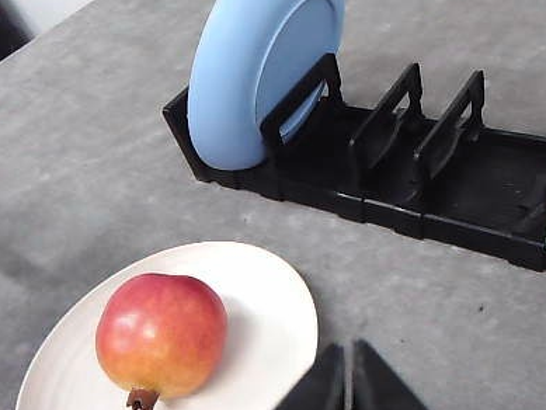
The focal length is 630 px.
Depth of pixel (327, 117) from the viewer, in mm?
Pixel (327, 117) sits about 574mm away.

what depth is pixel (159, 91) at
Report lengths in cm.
Pixel (159, 91) sits about 73.5cm away.

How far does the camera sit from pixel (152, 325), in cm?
Close to 39.2cm.

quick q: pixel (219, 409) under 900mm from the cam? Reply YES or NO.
YES

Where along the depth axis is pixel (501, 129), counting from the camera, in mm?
Depth: 493mm.

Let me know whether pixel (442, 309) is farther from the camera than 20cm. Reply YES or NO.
YES

